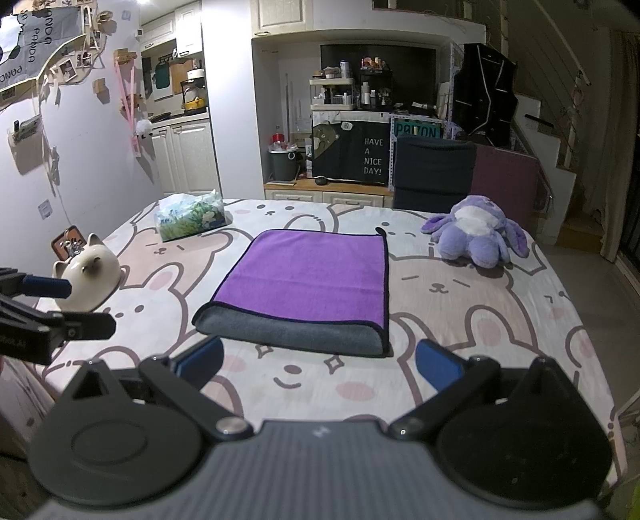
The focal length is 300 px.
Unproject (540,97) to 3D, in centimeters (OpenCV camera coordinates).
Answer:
(158.7, -125.4, 143.3)

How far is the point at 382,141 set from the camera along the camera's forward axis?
206.7cm

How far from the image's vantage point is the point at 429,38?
5.022ft

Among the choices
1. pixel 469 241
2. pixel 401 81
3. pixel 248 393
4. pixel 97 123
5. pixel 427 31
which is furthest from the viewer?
pixel 401 81

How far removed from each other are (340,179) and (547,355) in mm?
2175

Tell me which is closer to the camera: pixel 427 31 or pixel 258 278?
pixel 258 278

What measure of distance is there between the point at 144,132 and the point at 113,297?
3.114 ft

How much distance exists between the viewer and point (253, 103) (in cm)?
200.4

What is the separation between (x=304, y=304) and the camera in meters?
0.486

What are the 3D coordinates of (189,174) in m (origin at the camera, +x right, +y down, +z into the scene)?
(-1.258, -0.921, 2.538)

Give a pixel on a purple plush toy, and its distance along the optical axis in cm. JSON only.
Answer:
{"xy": [478, 236], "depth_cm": 53.5}

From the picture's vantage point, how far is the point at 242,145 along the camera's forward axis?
2241 millimetres

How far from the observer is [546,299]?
462 millimetres

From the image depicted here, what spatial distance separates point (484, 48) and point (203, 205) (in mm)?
2017

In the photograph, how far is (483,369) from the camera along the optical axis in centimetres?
7.4

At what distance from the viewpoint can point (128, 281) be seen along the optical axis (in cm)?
55.3

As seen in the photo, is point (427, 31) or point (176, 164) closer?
point (427, 31)

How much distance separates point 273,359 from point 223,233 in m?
0.414
